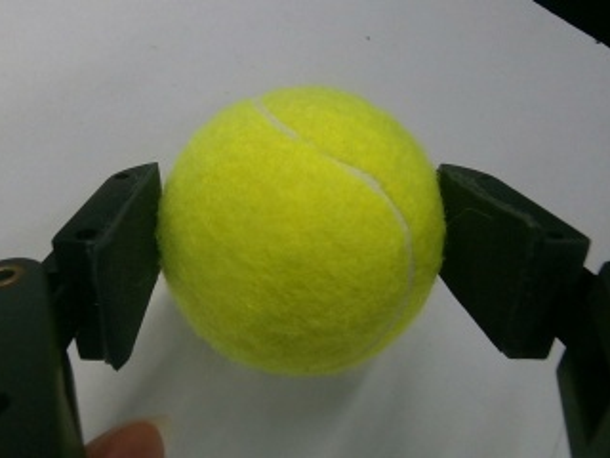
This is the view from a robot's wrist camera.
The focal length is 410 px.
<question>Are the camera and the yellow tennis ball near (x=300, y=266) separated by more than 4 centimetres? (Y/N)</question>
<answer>Y</answer>
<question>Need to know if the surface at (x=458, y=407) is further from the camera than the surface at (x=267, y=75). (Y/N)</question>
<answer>N</answer>
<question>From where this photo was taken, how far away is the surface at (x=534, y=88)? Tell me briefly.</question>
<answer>The estimated depth of the surface at (x=534, y=88) from the camera is 22.5 centimetres.</answer>
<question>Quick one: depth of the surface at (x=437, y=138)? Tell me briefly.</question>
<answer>The z-distance from the camera to the surface at (x=437, y=138) is 19.3 centimetres.</answer>
